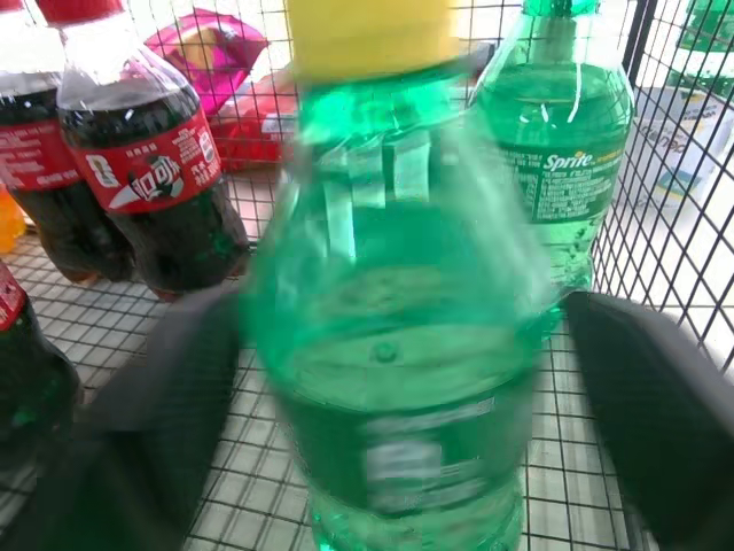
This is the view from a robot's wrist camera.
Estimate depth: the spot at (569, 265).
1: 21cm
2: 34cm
1: 21cm
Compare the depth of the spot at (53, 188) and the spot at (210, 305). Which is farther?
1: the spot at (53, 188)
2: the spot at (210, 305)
1: the spot at (53, 188)
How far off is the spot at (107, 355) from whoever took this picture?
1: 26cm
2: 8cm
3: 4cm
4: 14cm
1: 26cm
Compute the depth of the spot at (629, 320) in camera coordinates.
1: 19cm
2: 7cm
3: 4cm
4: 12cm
2: 7cm
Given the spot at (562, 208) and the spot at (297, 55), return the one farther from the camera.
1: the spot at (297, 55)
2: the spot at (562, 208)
2: the spot at (562, 208)
